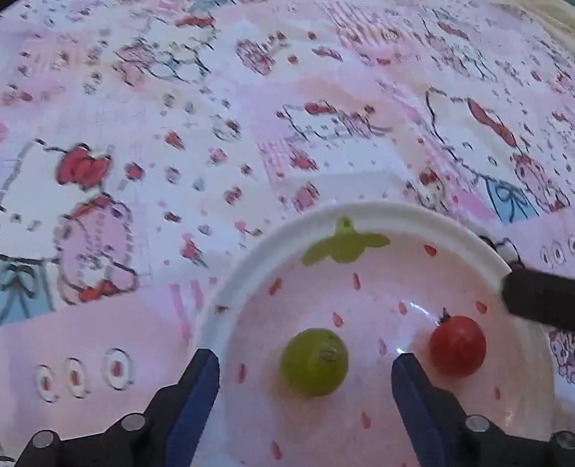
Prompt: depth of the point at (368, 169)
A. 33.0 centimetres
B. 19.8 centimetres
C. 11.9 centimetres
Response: B. 19.8 centimetres

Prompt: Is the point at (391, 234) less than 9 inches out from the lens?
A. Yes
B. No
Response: A. Yes

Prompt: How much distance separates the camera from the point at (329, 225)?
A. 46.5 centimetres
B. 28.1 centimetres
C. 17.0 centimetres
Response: C. 17.0 centimetres

